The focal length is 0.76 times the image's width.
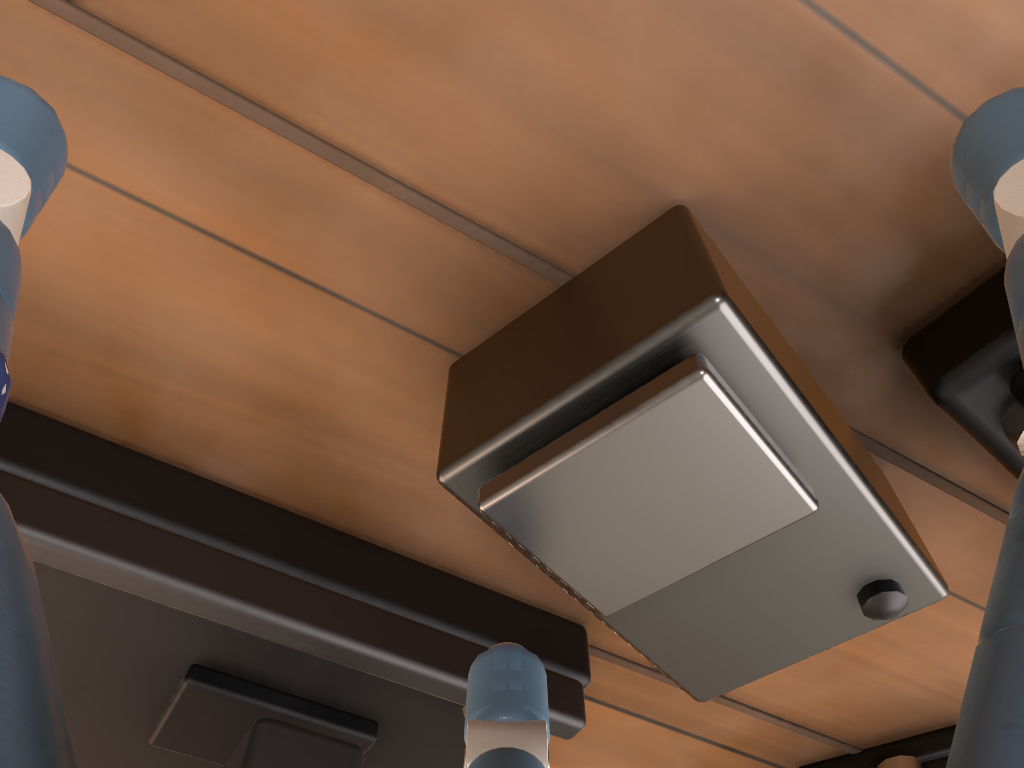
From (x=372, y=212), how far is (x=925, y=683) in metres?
0.284

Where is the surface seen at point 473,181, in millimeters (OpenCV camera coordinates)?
(-10, -50, 195)

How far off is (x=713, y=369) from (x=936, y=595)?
0.106 m

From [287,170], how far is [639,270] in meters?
0.090

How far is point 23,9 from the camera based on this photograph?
17.3 centimetres

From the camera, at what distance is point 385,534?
26.7 cm

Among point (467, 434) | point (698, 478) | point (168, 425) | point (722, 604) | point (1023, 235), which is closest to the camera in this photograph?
point (1023, 235)

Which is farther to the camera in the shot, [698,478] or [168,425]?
[168,425]

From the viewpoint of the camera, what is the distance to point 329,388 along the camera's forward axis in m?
0.232

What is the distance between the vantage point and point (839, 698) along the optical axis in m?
0.321

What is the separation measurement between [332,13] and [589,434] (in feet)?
0.354

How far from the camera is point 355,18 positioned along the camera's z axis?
174mm

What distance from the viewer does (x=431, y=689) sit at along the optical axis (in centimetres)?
24.4

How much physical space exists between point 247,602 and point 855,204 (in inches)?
7.71

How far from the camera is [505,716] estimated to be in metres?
0.162

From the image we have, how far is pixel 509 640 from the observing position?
26.6cm

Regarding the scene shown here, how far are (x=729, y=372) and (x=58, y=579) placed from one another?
0.209 metres

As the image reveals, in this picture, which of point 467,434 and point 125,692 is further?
point 125,692

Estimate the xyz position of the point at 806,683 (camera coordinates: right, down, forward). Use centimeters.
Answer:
(11.8, 12.0, 31.5)

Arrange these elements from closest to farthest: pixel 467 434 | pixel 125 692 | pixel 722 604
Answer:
pixel 467 434 < pixel 722 604 < pixel 125 692

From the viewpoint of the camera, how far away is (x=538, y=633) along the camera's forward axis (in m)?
0.276

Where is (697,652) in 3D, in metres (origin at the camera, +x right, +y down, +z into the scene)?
(0.053, 0.076, 0.223)
